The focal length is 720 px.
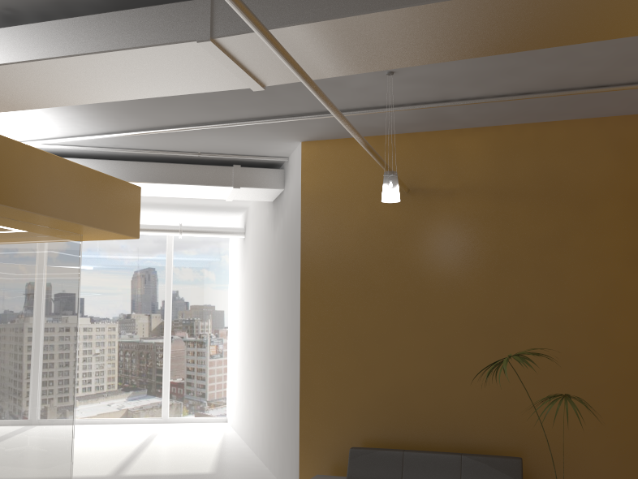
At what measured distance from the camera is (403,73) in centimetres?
686

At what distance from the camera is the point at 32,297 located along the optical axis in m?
8.11

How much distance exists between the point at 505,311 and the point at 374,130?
262 centimetres

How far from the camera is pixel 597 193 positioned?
8.17 meters

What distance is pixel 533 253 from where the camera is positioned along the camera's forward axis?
8282 mm

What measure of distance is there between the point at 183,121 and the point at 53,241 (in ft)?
7.01

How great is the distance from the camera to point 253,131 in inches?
347

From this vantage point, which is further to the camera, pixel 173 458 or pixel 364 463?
pixel 173 458

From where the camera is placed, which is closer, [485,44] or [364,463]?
[485,44]

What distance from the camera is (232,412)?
51.0 ft

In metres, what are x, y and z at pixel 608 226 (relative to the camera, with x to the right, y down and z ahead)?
(3.19, -0.15, 8.09)

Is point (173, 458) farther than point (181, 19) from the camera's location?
Yes

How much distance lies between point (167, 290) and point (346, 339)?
8627 millimetres

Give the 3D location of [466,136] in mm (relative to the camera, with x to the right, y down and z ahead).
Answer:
(1747, -1219, 8664)

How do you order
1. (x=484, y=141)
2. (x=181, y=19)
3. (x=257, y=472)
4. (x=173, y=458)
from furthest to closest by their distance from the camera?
(x=173, y=458)
(x=257, y=472)
(x=484, y=141)
(x=181, y=19)

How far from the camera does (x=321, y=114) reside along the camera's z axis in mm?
8030

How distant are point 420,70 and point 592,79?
170 cm

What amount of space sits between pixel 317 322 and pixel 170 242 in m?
8.53

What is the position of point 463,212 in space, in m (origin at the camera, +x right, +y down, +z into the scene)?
(1.69, -0.32, 8.56)

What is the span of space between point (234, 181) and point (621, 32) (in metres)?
6.15

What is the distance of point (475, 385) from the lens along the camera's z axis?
8273 mm

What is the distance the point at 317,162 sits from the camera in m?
9.17

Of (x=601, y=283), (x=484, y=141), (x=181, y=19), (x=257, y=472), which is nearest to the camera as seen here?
(x=181, y=19)
